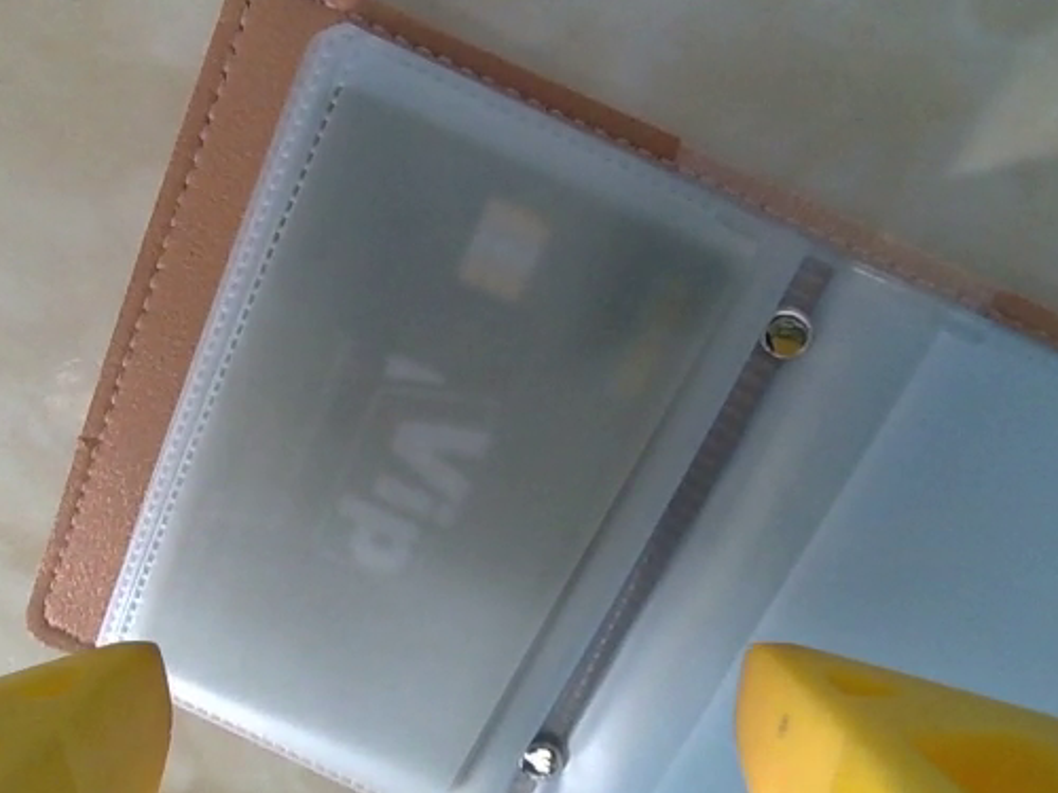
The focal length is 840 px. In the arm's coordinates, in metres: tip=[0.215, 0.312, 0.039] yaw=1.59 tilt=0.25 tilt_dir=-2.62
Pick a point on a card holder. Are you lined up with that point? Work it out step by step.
Card holder: at (498, 409)
Where the gripper would land: (472, 588)
Gap right in the picture ≈ 0.003 m
Gap up in the picture ≈ 0.026 m
Picture right, in the arm's axes = (cos(yaw), sin(yaw)) = (cos(1.59), sin(1.59)) = (-0.019, 1.000)
Picture up, in the arm's axes = (-sin(yaw), cos(yaw)) = (-1.000, -0.019)
Move = gap right × picture right + gap up × picture up = 0.003 × (-0.019, 1.000) + 0.026 × (-1.000, -0.019) = (-0.026, 0.003) m
Target = tip + move = (0.215, 0.312) + (-0.026, 0.003) = (0.189, 0.315) m
Length of the move = √((-0.026)² + 0.003²) = 0.026 m
Lined up (within 0.02 m)? 0.026 ≥ 0.02, so no
